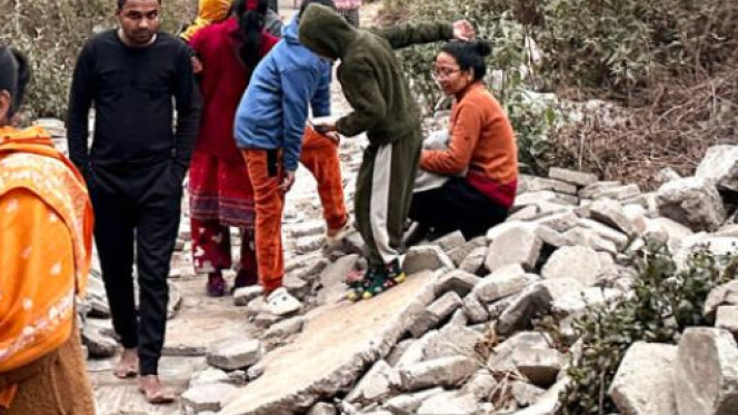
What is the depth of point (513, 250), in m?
6.465
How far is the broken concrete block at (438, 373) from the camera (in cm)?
551.2
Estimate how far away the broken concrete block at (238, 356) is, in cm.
678.1
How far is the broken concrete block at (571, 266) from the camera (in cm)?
614.5
